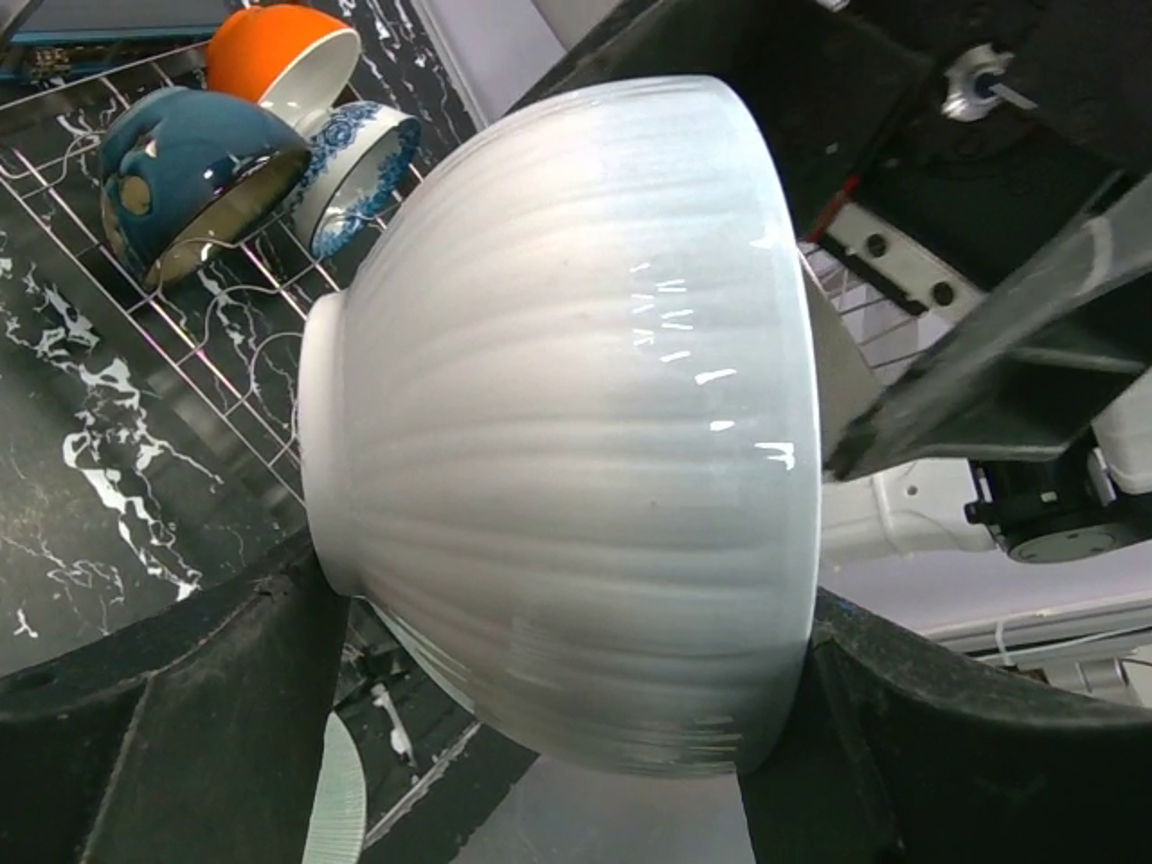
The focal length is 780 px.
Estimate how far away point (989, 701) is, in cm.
6.5
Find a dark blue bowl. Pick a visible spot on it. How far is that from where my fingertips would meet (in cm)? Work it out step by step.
Where the fingertips would meet: pixel (527, 532), depth ≈ 14.9 cm
Dark blue bowl: pixel (202, 157), depth ≈ 37.8 cm
Ahead = object depth - fingertip depth = 37.8 - 14.9 = 22.9 cm
Right of the fingertips ≈ -16.3 cm
Down from the fingertips ≈ -15.6 cm
Straight-line distance = √(ahead² + right² + down²) = √(22.9² + (-16.3)² + (-15.6)²) = 32.1 cm
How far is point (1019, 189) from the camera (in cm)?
17.4
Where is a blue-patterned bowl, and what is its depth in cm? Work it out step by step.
Pixel: (366, 143)
Opposite edges: (313, 254), (382, 105)
Size in the image = √((382 - 313)² + (254 - 105)²) = 164 px
Actual size ≈ 11.0 cm
Depth = focal length · actual size / size in the image = 780 · 11.0 / 164 = 52.3 cm
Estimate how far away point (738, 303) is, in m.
0.087
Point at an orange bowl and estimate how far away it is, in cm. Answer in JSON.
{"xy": [281, 54], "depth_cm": 46.4}
